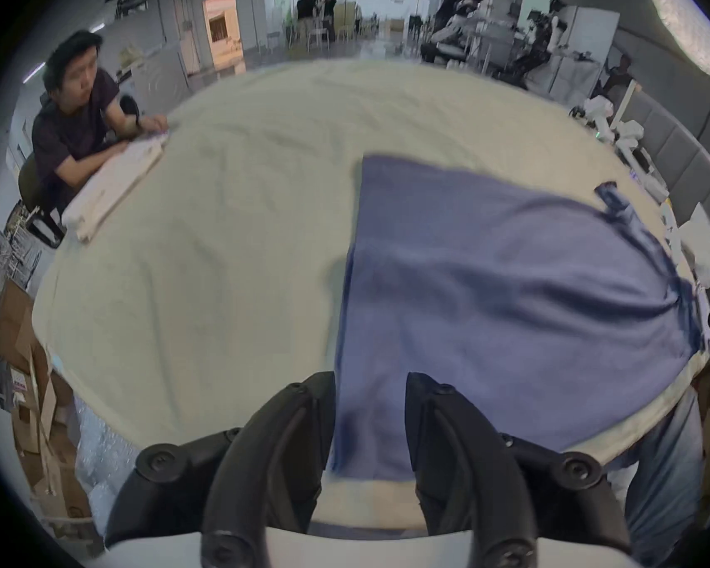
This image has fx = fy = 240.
(1) From the camera's point of view, is the surface at (279,206) or the surface at (328,101) farther away?
Solution: the surface at (328,101)
(2) From the camera's point of view, is the surface at (563,197) or the surface at (371,401) farther away?
Solution: the surface at (563,197)
(3) how far away is the surface at (573,365) from the camera in this shot
In centimetres, please.
Solution: 14.5 cm
(4) From where this photo was taken, how far away is the surface at (238,397)? In centimetres, please.
Solution: 15.0 cm
(5) Give an estimate of the distance between the surface at (279,206) and the surface at (563,197). In centimetres, please.
Solution: 38.1 cm
(6) What is the distance between the camera and the surface at (381,305)? In centimetres, please.
Solution: 18.0 cm
